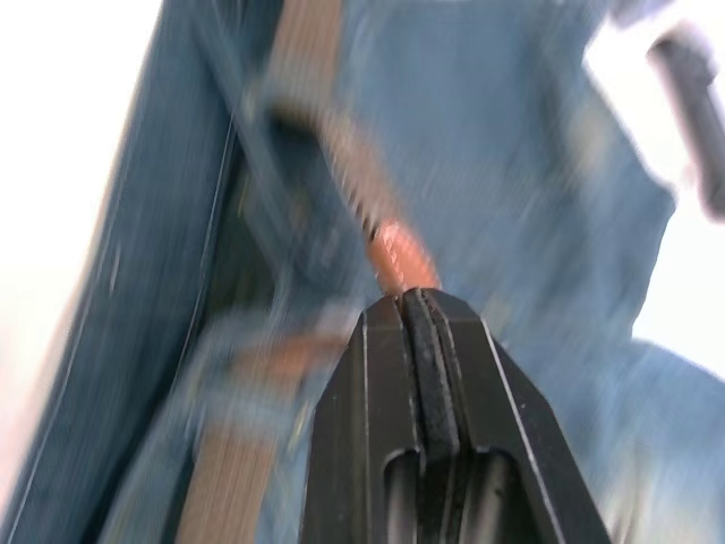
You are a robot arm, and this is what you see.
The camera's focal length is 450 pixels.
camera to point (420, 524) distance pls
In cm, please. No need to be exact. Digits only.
6
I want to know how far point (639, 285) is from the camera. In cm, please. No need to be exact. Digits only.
32
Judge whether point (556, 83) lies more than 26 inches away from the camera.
no
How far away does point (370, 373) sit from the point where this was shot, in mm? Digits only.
64
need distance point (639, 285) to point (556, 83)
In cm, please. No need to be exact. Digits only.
15
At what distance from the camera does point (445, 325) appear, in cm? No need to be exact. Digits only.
7
